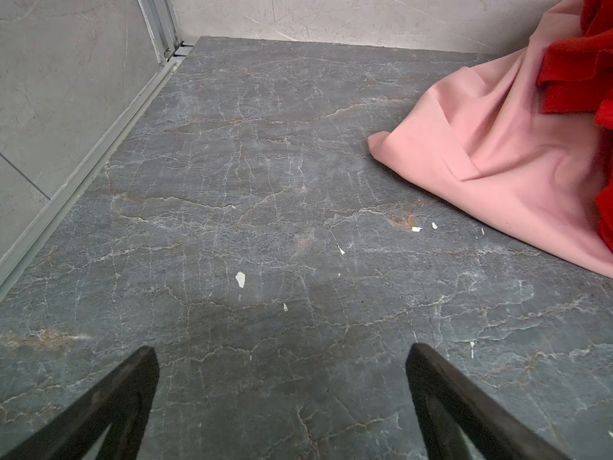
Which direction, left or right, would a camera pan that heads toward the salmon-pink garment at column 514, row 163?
Right.

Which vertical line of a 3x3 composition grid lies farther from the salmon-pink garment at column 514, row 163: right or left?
Left.

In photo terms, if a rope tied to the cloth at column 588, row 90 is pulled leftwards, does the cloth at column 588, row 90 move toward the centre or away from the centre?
Toward the centre.

